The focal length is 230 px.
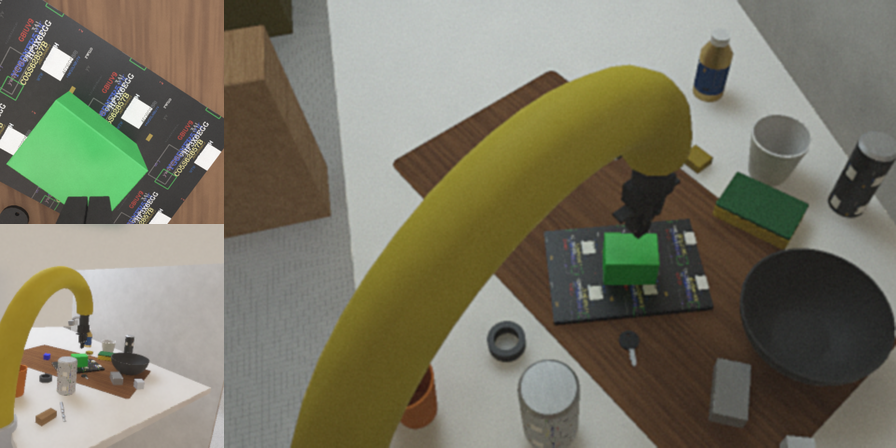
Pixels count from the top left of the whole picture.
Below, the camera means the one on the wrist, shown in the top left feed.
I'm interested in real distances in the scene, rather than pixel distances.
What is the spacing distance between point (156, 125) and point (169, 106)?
1.8cm

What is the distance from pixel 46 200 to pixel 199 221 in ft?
0.47

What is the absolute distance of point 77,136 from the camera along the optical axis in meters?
0.13

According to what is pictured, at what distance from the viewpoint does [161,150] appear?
19.1 cm

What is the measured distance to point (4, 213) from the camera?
204 mm

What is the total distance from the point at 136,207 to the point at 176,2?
0.568 feet

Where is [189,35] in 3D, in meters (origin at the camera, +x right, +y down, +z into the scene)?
(0.062, -0.061, 0.184)

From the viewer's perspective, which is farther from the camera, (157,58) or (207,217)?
(207,217)

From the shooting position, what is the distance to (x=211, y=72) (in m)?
0.19

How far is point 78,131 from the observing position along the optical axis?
0.13 meters

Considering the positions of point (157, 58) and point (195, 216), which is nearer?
point (157, 58)

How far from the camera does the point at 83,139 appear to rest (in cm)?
13.3

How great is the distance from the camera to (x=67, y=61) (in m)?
0.17

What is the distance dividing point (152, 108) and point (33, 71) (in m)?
0.10

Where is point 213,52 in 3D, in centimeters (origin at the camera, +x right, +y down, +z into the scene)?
(8.3, -4.8, 18.7)

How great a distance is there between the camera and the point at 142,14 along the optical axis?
7.07 inches
